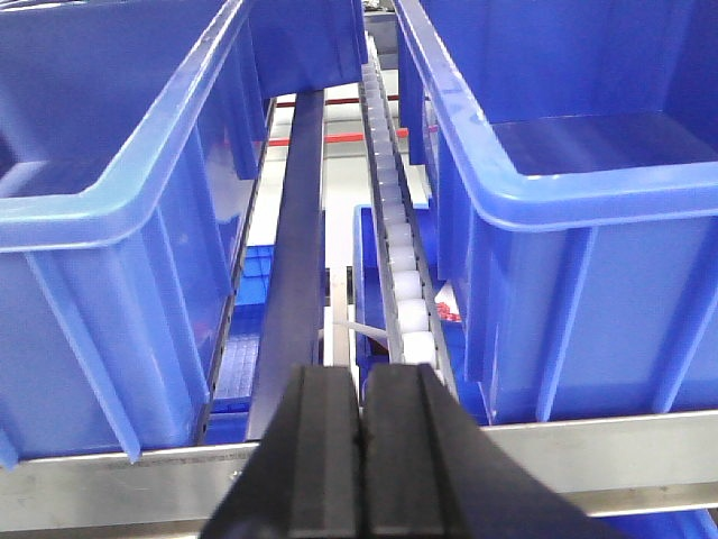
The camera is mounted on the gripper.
Question: Tell me the distance from the viewpoint to the white roller lane seen at column 398, row 271. In inches, please.
Answer: Maybe 18.2 inches.

Question: Tell me the distance from the viewpoint to the spot at pixel column 190, row 112. In inches, please.
Answer: Maybe 12.0 inches.

Question: Tell me the distance from the viewpoint to the spot at pixel column 245, row 82. In inches, please.
Answer: Maybe 21.8 inches.

Question: Tell me the distance from the viewpoint to the spot at pixel column 580, row 294. In inches, please.
Answer: Maybe 9.9 inches.

